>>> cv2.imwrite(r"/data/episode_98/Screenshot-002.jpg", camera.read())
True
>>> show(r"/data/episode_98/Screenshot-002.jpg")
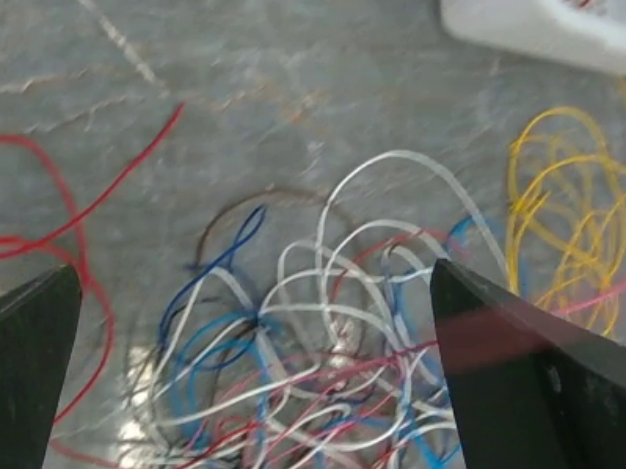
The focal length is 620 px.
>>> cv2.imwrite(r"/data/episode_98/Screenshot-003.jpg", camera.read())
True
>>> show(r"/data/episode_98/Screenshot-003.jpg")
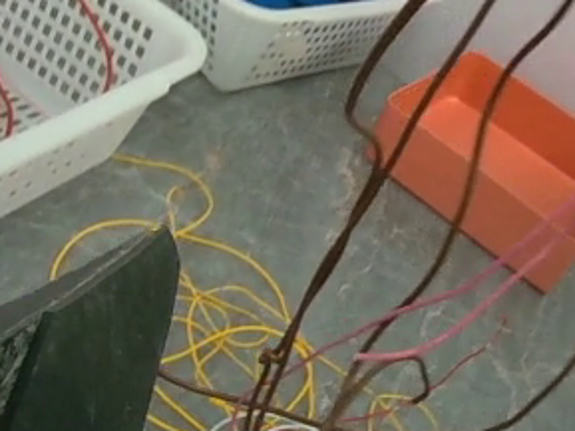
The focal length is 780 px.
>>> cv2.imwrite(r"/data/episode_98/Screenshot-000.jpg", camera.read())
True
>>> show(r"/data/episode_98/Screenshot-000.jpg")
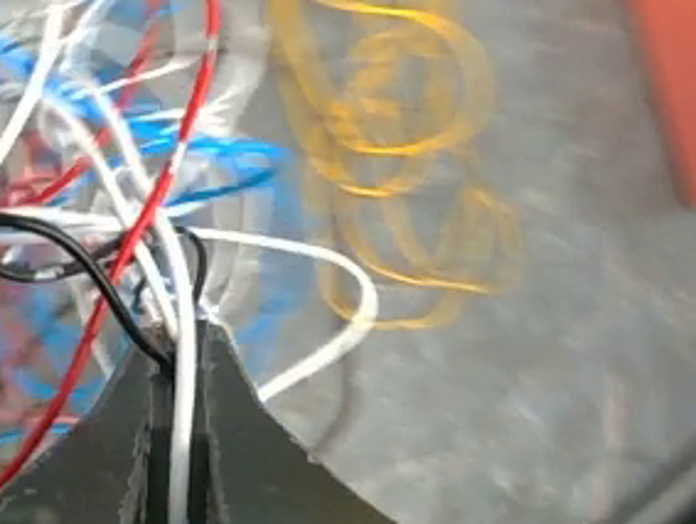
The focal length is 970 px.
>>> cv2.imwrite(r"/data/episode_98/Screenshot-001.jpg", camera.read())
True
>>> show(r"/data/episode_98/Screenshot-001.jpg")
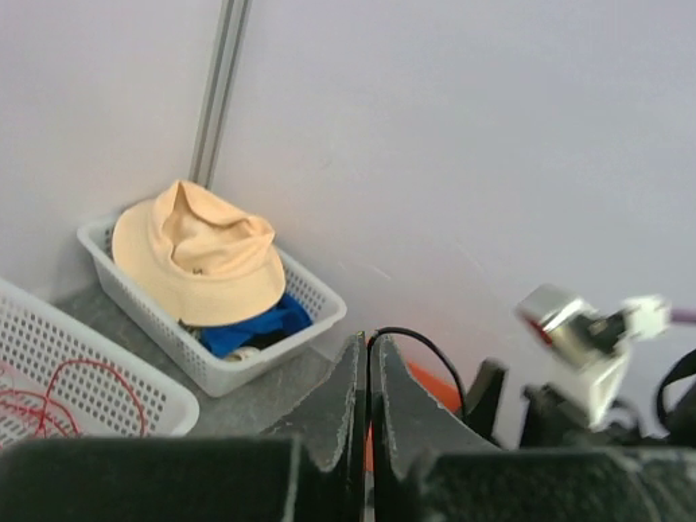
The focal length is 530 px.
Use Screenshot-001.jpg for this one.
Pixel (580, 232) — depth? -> Approximately 0.663 meters.
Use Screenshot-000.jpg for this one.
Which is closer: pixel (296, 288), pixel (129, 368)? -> The nearer one is pixel (129, 368).
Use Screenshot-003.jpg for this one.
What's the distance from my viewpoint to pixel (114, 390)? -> Its depth is about 0.123 meters.
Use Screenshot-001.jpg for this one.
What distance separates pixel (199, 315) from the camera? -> It's about 0.726 meters away.
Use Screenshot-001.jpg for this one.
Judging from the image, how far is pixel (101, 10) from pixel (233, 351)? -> 0.450 meters or so.
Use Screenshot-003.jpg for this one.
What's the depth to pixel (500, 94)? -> Around 0.735 meters.
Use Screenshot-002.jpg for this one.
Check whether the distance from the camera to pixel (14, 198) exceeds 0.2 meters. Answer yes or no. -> yes
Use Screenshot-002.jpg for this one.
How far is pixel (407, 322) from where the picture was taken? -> Somewhere near 0.380 meters.
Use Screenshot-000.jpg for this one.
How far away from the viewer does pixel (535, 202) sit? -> It's roughly 0.487 meters from the lens.
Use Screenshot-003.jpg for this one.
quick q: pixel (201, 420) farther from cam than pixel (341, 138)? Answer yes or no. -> no
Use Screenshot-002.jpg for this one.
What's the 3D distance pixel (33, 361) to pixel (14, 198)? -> roughly 0.181 meters
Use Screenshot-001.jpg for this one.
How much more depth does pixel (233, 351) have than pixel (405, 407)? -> 0.640 meters more distance.
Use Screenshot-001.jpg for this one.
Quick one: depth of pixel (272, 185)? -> I'd say 0.877 meters.
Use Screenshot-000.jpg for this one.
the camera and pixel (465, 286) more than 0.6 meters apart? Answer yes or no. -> no
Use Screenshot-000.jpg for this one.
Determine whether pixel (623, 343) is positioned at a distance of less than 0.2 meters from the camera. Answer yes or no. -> no
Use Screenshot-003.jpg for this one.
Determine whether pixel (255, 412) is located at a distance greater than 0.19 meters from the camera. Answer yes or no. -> yes
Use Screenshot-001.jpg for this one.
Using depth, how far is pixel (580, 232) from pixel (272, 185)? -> Close to 0.480 meters.
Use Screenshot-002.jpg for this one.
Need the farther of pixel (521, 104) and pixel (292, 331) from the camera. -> Pixel (521, 104) is farther.
